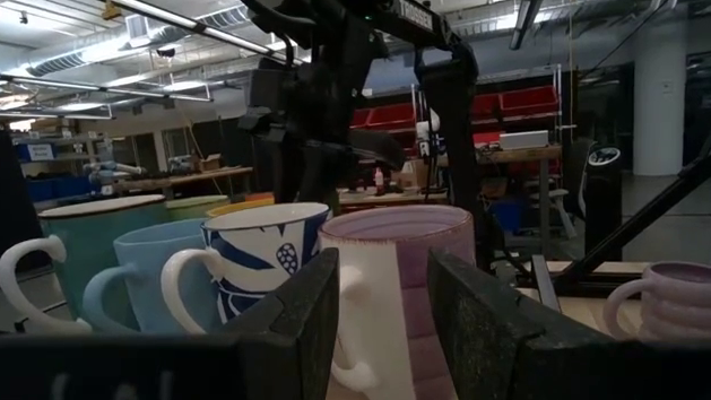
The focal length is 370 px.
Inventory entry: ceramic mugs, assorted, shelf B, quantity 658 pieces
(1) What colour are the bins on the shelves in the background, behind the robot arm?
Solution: Red
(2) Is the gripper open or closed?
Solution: Open
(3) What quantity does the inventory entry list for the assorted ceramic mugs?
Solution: 658 pieces
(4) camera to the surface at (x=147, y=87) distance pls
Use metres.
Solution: Roughly 4.66 m
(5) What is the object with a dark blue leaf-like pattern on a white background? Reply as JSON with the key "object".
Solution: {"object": "mug"}
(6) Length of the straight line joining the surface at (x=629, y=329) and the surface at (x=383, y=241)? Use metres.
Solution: Roughly 0.48 m
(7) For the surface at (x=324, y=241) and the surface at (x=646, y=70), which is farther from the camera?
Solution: The surface at (x=646, y=70)
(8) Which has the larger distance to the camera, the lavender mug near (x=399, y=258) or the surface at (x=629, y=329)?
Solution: The surface at (x=629, y=329)
